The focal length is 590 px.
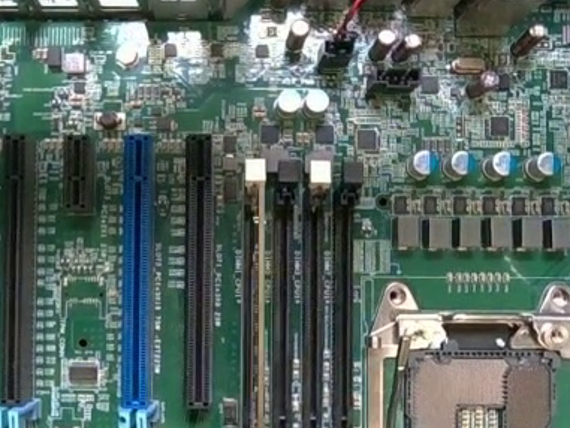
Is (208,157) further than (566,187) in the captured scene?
No

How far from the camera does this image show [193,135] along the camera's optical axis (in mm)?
196

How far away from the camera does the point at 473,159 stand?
0.208 metres

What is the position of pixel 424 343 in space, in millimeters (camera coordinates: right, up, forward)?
(47, -44, 203)

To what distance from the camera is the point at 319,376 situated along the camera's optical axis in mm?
200

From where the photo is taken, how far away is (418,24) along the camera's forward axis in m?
0.219

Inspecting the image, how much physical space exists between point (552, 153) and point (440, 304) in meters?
0.063

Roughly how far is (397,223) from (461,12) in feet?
0.244

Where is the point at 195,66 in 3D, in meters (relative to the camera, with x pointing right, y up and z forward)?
(-0.032, 0.051, 0.209)

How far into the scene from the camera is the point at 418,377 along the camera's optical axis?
0.668 feet

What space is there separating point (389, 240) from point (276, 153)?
0.049 meters

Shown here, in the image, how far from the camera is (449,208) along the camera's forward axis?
0.213m

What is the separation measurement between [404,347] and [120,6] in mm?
151

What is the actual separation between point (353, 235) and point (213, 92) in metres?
0.070

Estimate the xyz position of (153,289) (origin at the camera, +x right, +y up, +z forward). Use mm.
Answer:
(-45, -26, 199)

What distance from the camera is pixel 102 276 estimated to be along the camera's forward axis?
197mm

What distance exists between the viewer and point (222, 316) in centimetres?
20.0

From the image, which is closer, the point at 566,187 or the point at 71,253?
the point at 71,253

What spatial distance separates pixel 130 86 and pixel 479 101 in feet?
0.401

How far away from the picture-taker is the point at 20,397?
0.595ft
